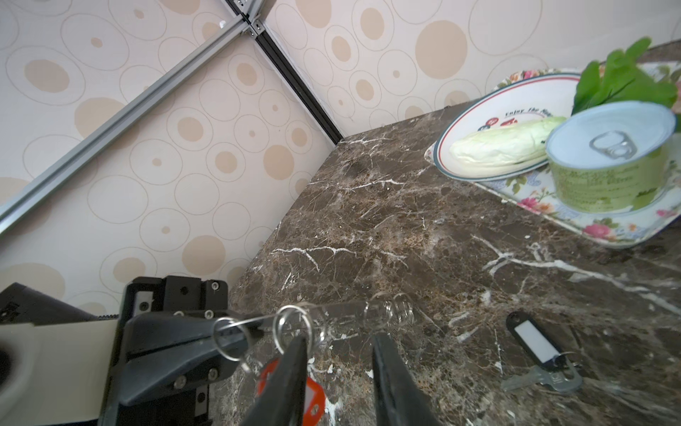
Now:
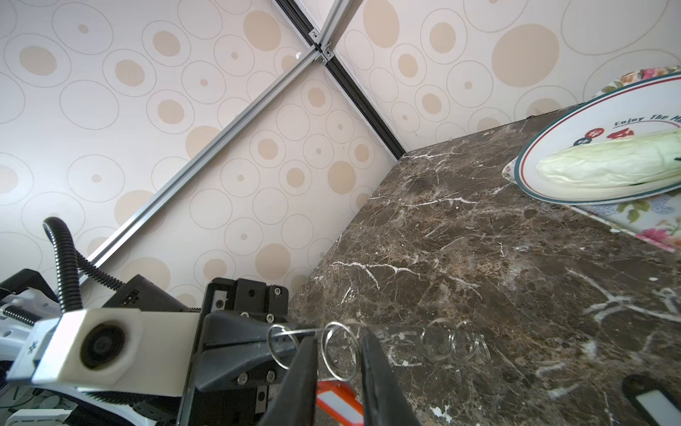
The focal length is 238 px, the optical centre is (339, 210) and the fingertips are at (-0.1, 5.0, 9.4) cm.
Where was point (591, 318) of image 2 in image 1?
[487, 273]
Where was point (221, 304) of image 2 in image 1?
[146, 306]
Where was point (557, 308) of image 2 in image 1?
[464, 268]
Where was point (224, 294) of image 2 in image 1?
[149, 295]
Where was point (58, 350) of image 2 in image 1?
out of view
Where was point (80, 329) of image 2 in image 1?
out of view
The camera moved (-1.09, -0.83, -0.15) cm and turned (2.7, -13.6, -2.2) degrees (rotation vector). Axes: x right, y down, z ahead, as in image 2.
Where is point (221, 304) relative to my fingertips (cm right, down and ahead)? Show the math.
Same point in image 1: (146, 306)
Lens distortion: small
Corrected for the turn = (146, 306) rotated by (-2.7, 13.6, 2.2) degrees = (220, 299)
Parallax in y = 299 - 304 = -5 px, too small to triangulate
Estimated depth ≈ 19.7 cm
Right of the camera ≈ -9.8 cm
Down from the camera ≈ 7.2 cm
Offset = (right, down, depth) - fingertips = (-9.8, 7.2, 19.7) - (-0.1, 5.0, 9.4) = (-9.7, 2.2, 10.3) cm
If I closed now, would that point be between the fingertips? no
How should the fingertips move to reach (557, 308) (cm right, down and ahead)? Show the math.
Same point in image 1: (464, 268)
Lens distortion: small
Corrected for the turn = (464, 268) rotated by (-2.7, 13.6, 2.2) degrees = (548, 299)
Parallax in x = 548 - 557 = -9 px, too small to triangulate
Estimated depth ≈ 23.4 cm
Right of the camera ≈ 21.4 cm
Down from the camera ≈ 9.0 cm
Offset = (right, down, depth) - fingertips = (21.4, 9.0, 23.4) - (-0.1, 5.0, 9.4) = (21.5, 4.0, 14.0) cm
If I closed now, would that point be between the fingertips? no
